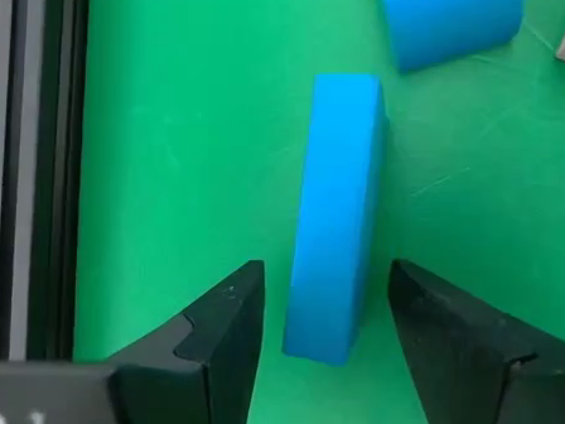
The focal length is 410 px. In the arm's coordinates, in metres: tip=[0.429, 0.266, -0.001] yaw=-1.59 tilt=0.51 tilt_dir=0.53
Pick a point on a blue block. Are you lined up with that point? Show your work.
Blue block: pixel (315, 285)
Spot straight below the gripper: (329, 285)
Offset right in the image ≈ 0.001 m
Offset up in the image ≈ 0.002 m
Image right, in the arm's axes = (cos(yaw), sin(yaw)) = (cos(-1.59), sin(-1.59)) = (-0.019, -1.000)
Image up, in the arm's axes = (-sin(yaw), cos(yaw)) = (1.000, -0.019)
Move = offset right · image right + offset up · image up = 0.001 · (-0.019, -1.000) + 0.002 · (1.000, -0.019) = (0.002, -0.001) m
Goal = tip + move = (0.429, 0.266) + (0.002, -0.001) = (0.431, 0.265) m
Distance to move = √(0.002² + (-0.001)²) = 0.002 m
Lined up (within 0.02 m)? 0.002 < 0.02, so yes
